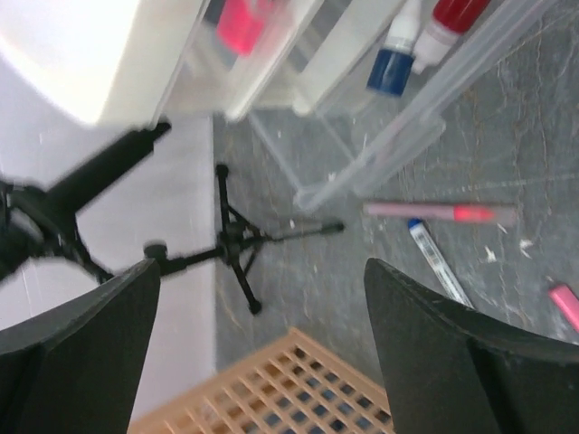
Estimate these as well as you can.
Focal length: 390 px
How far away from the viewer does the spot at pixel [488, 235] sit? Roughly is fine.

About 29 cm

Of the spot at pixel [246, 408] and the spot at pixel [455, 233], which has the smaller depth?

The spot at pixel [455, 233]

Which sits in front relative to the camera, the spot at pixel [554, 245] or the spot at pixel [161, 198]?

The spot at pixel [554, 245]

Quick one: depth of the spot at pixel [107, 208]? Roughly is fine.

About 47 cm

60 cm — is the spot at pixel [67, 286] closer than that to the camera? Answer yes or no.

Yes

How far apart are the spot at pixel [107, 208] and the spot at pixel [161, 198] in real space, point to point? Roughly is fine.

About 7 cm

